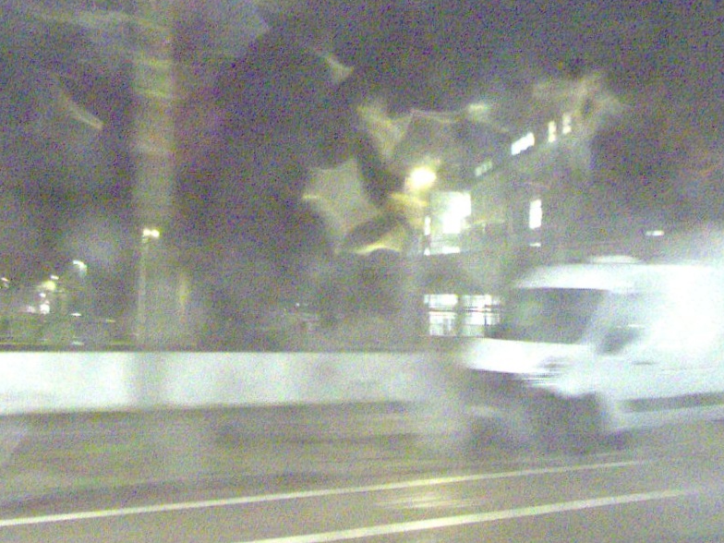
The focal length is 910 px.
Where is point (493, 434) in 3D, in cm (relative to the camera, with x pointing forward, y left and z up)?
(1222, -170, -208)

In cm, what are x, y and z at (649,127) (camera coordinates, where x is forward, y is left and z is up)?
(5214, -1544, 745)

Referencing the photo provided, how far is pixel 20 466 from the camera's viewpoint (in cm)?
857

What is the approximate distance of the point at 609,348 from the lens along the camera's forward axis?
1229 centimetres

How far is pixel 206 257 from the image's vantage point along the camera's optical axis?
2730cm

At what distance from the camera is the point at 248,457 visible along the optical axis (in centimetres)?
975

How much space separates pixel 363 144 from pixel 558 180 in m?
46.6

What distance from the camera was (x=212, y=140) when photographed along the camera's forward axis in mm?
21275

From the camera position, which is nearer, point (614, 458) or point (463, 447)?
point (614, 458)

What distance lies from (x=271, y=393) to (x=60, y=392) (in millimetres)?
3588

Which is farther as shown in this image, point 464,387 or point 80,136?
point 80,136

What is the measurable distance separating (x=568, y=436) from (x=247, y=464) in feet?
15.3

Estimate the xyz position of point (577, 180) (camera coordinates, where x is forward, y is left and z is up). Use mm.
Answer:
(66614, -14889, 6101)

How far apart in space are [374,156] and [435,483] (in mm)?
16877

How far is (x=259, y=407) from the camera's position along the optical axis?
575 inches

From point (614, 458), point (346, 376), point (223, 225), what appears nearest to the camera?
point (614, 458)

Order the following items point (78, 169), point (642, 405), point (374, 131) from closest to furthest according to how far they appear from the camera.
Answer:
point (642, 405) < point (78, 169) < point (374, 131)

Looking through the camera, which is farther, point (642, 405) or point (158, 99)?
point (642, 405)

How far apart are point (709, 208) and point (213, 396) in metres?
39.8

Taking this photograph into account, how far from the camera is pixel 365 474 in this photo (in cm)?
959

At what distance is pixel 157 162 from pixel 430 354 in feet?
28.2

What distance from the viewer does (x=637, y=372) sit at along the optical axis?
1260 centimetres

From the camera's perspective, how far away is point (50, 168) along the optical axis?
76.3ft
